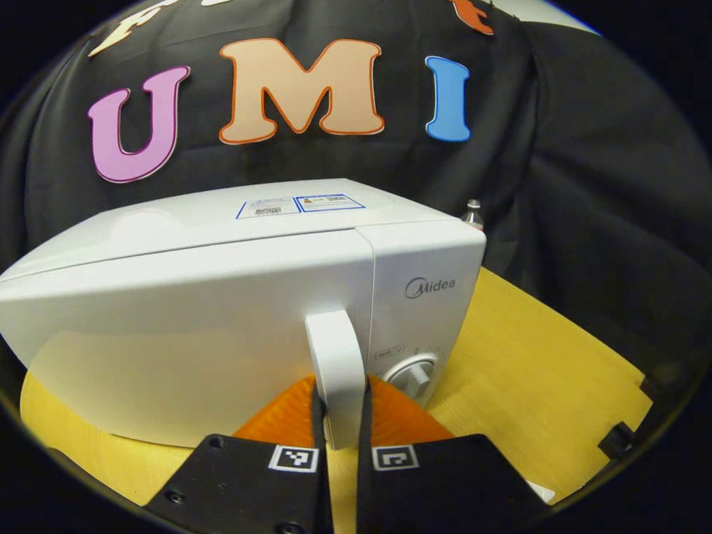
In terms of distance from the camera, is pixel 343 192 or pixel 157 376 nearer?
pixel 157 376

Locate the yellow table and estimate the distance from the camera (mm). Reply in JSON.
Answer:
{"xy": [538, 360], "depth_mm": 325}

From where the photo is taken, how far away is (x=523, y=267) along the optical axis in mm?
837

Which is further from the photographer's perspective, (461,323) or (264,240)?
(461,323)

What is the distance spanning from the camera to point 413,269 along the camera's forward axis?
13.1 cm

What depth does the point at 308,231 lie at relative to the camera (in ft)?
0.425

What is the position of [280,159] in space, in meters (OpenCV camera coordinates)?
(-0.155, -0.256, 0.487)

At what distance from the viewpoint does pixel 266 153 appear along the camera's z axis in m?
0.469

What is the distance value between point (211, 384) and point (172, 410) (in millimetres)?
64

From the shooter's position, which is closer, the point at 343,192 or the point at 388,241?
the point at 388,241

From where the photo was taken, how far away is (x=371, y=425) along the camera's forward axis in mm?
89

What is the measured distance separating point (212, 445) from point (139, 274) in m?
0.088

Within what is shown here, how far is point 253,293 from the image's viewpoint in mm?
107

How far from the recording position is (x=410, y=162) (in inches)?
23.19

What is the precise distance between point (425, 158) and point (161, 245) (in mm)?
639

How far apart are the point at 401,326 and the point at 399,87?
2.087 ft

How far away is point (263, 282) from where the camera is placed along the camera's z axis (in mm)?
106

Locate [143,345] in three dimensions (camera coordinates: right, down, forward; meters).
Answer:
(-0.113, 0.048, 0.099)

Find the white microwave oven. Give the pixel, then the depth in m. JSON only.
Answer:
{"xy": [212, 294], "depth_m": 0.100}
